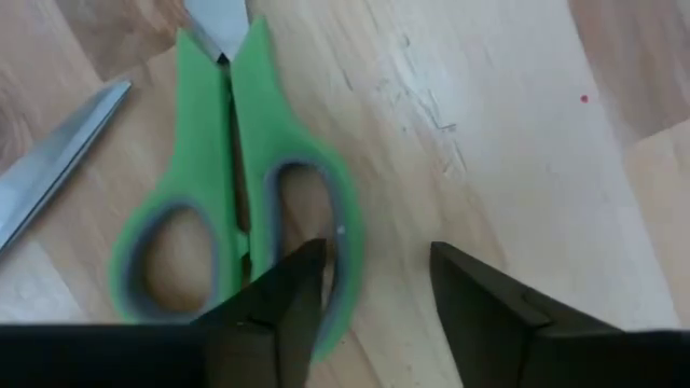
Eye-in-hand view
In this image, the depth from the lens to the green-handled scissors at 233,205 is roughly 103 mm.
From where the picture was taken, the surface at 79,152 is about 103 mm away.
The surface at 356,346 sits 113 mm from the camera.
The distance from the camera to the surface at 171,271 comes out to 111 mm.
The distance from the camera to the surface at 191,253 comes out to 110 mm.
